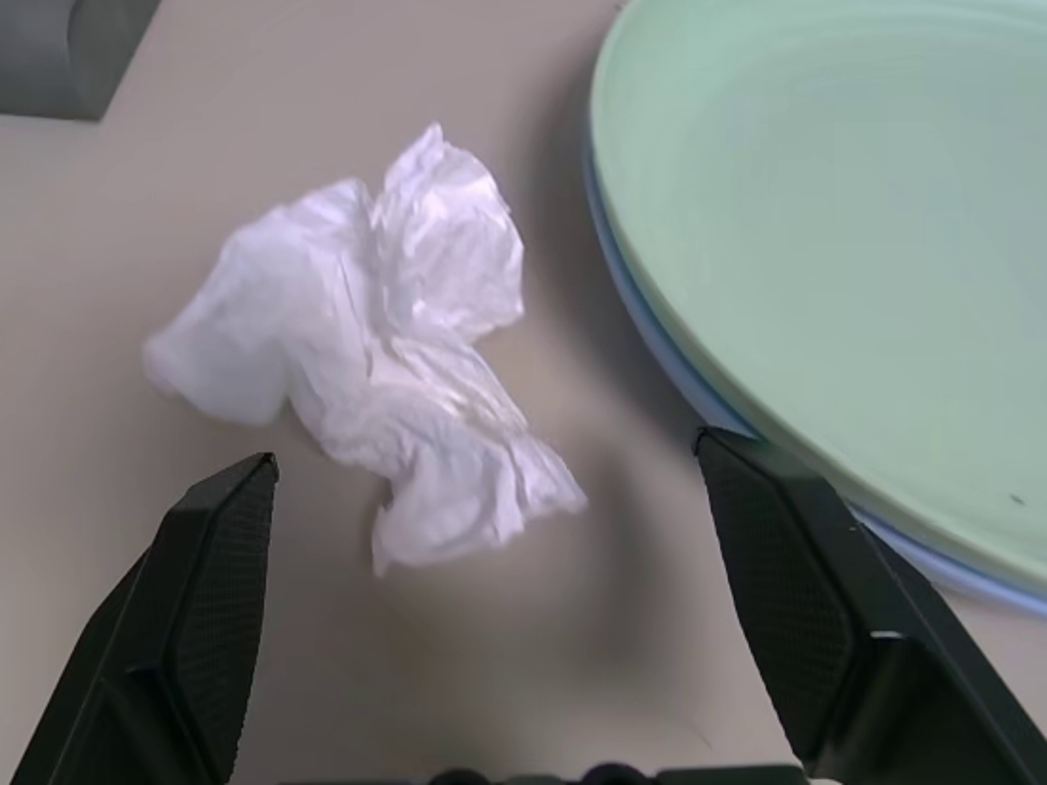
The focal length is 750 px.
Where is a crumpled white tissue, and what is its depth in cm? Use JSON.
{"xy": [373, 348], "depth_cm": 14.8}
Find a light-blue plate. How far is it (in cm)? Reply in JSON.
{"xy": [951, 567], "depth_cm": 12.8}
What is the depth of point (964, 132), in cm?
18.9
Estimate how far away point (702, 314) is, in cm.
16.4
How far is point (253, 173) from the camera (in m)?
0.191
